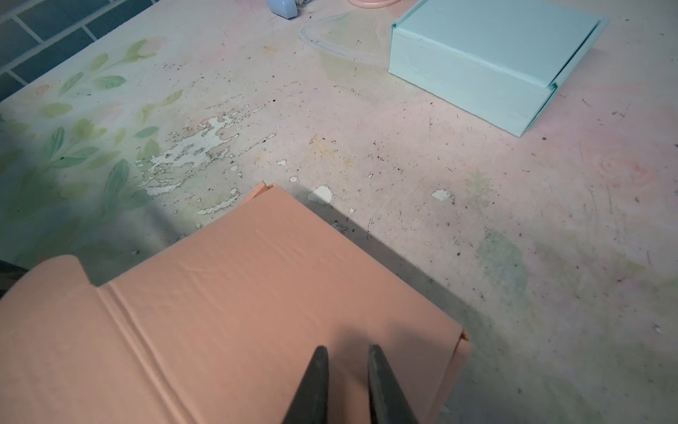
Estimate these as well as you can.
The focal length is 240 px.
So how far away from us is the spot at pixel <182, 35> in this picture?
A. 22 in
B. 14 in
B.
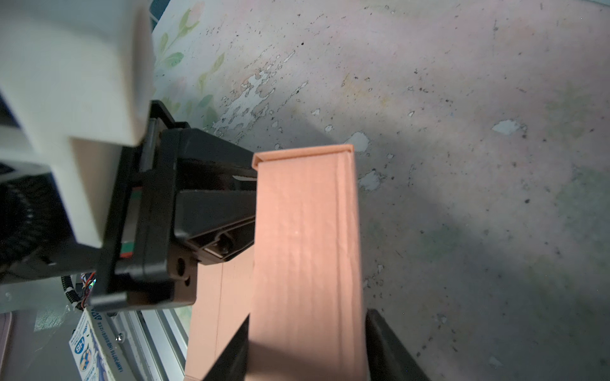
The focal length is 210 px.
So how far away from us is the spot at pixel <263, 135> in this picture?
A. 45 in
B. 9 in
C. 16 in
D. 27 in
B.
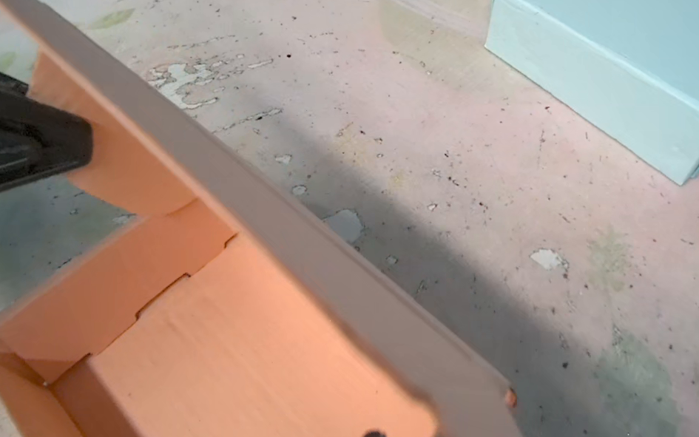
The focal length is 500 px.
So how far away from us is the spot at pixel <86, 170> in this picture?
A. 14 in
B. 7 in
B.
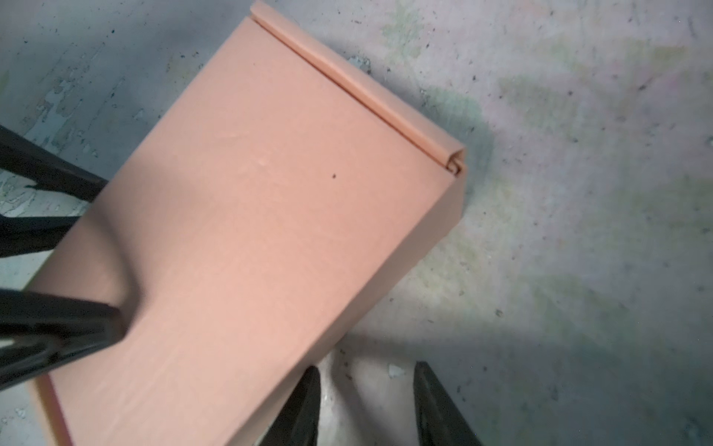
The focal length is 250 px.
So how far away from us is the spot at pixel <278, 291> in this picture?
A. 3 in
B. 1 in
A.
